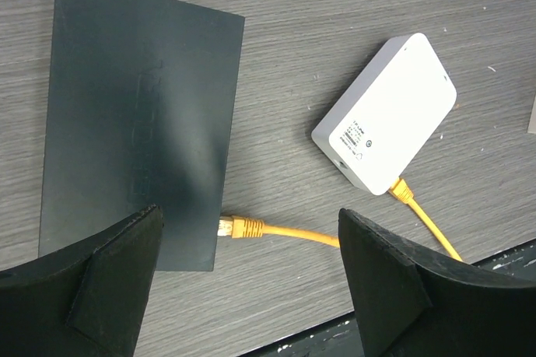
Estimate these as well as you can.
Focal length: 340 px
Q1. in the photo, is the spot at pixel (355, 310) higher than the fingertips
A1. No.

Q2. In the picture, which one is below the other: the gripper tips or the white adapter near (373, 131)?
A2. The gripper tips.

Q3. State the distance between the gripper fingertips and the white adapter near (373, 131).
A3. Approximately 125 mm.

